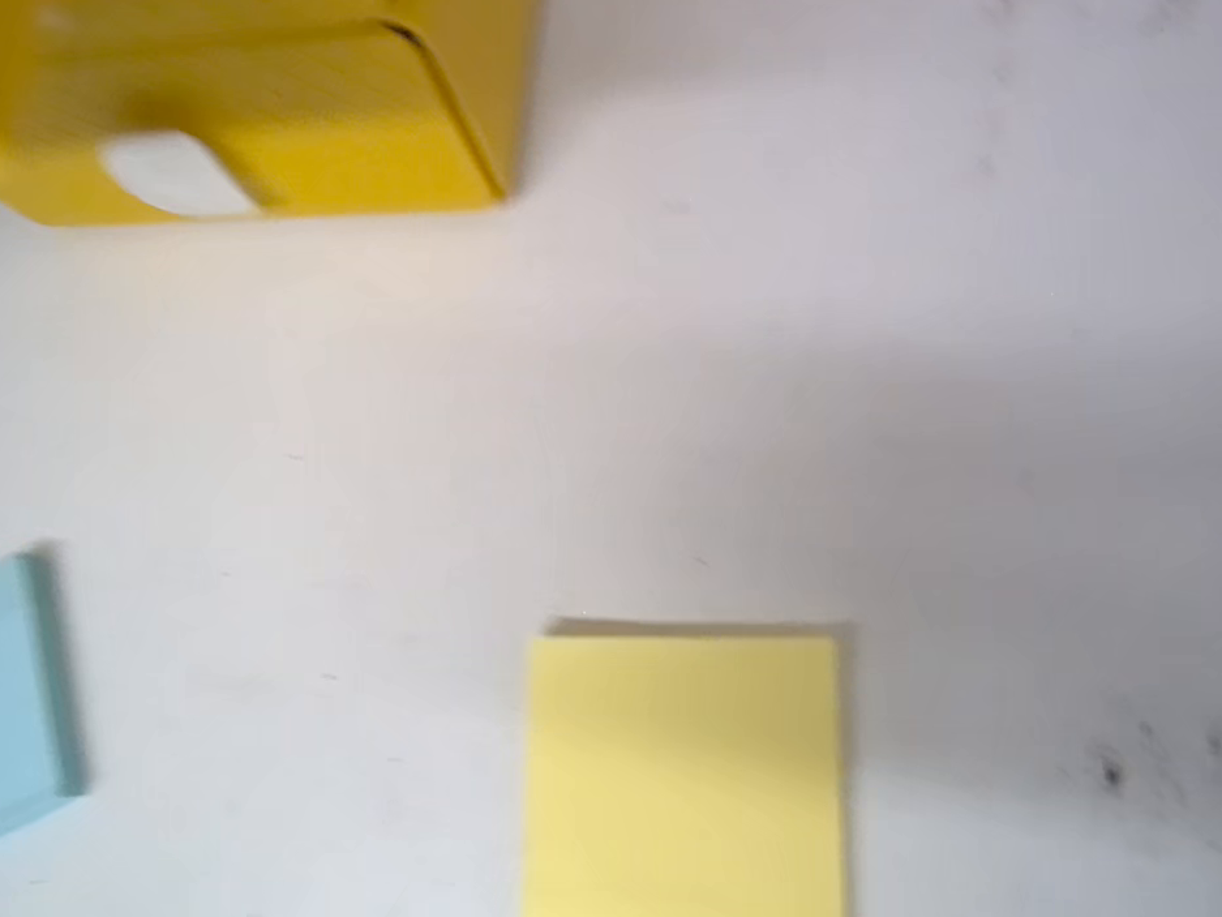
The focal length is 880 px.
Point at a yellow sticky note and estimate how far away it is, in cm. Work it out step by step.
Location: (685, 806)
Opposite edges: (526, 820), (841, 820)
Apparent size = 841 − 526 = 315 px
Physical size ≈ 7.6 cm
Depth = focal length × physical size / apparent size = 880 × 7.6 / 315 = 21.2 cm
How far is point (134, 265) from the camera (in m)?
0.301
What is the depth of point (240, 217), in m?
0.289
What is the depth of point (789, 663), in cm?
21.5
